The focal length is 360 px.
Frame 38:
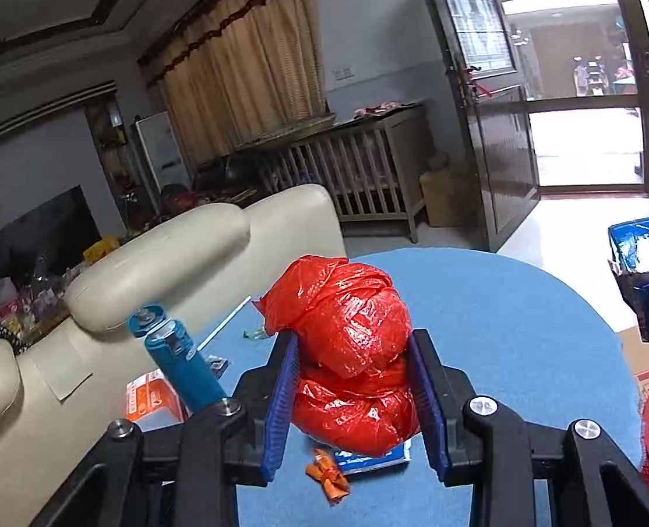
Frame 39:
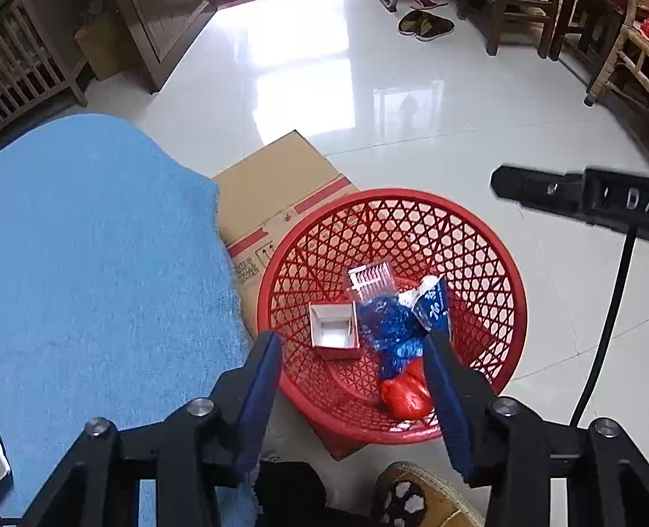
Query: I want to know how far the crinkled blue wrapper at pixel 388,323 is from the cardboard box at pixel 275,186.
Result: about 28.8 centimetres
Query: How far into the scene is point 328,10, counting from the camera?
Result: about 164.4 centimetres
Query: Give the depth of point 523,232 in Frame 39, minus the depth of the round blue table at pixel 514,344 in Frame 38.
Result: 40.2 centimetres
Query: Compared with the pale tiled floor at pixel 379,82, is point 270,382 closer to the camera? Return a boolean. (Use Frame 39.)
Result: true
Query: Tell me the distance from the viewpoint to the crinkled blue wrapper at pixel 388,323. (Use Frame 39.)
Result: about 34.9 centimetres
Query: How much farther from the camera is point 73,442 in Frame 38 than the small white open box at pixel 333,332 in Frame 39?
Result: 24.2 centimetres
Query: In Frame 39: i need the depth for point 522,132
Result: about 106.3 centimetres
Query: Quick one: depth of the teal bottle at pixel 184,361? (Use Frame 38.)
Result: about 44.4 centimetres
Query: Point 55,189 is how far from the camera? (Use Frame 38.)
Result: about 350.6 centimetres
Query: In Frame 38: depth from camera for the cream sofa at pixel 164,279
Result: about 77.8 centimetres
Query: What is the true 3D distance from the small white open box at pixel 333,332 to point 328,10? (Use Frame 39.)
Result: about 197.0 centimetres
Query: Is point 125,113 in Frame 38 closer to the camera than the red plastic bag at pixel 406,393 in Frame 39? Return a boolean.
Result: false
